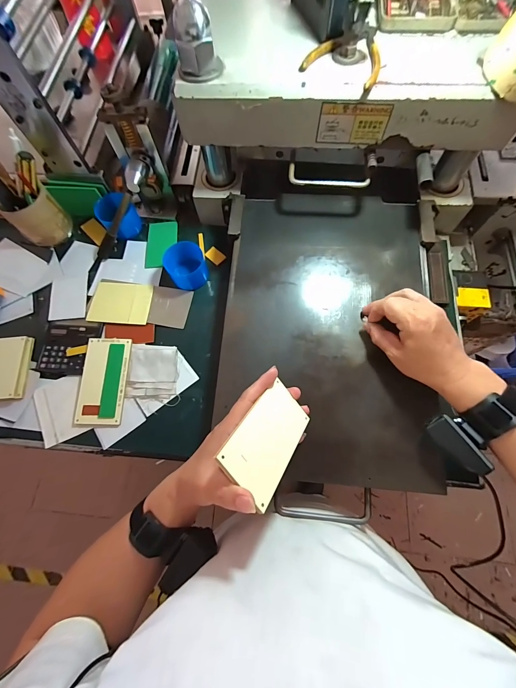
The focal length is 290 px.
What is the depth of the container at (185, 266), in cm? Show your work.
Edge pixels: (185, 241), (185, 290)
Actual size ≈ 8.4 cm
Apparent size = 290 - 241 = 49 px
Depth = focal length * actual size / apparent size = 290 * 8.4 / 49 = 49.7 cm
